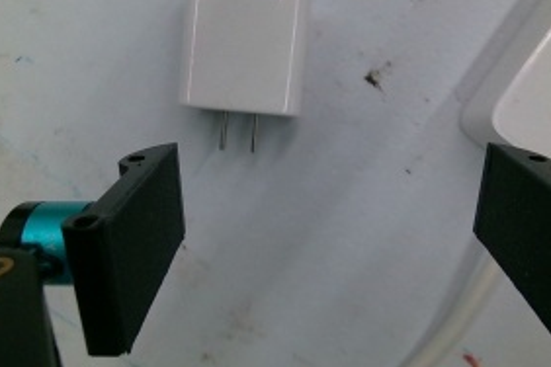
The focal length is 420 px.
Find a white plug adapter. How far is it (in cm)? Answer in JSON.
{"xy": [245, 14], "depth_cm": 15.9}
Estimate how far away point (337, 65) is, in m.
0.190
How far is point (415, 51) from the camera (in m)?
0.189
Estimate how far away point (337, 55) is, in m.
0.190
